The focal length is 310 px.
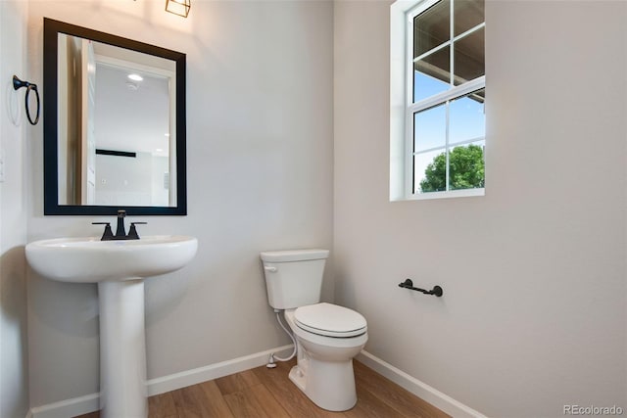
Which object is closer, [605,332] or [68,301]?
[605,332]

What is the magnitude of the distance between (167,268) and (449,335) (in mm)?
1331

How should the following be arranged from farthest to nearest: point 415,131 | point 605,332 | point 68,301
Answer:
1. point 415,131
2. point 68,301
3. point 605,332

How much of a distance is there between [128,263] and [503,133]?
5.14 ft

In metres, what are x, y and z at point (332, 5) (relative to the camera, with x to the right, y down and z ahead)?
(0.14, -1.51, 2.33)

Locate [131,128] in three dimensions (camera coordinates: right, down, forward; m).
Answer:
(-0.95, -0.42, 1.64)

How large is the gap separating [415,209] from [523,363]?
2.68ft

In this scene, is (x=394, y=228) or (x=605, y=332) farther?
(x=394, y=228)

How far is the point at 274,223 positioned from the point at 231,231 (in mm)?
294

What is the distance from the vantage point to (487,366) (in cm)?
137

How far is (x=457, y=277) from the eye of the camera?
150 cm

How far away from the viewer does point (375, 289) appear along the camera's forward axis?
77.1 inches

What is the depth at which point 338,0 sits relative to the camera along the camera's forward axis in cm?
228

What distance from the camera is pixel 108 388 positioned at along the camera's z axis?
134 centimetres

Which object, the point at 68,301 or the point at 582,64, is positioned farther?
the point at 68,301

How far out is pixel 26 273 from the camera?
4.58 ft

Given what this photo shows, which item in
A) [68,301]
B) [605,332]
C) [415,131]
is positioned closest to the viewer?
[605,332]

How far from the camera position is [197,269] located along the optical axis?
1794mm

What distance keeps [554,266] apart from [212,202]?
1652 mm

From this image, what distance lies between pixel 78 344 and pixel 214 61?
5.43 ft

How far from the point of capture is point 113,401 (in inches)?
52.7

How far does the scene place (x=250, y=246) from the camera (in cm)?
197

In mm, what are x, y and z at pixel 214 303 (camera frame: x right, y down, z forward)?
(-588, 562, 1850)
